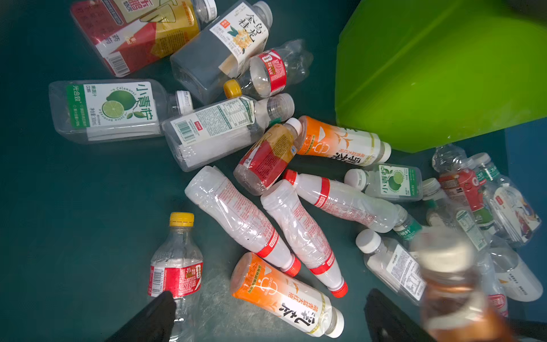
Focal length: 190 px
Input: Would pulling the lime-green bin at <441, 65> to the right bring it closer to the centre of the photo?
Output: No
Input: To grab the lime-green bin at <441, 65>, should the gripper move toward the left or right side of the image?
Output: Right
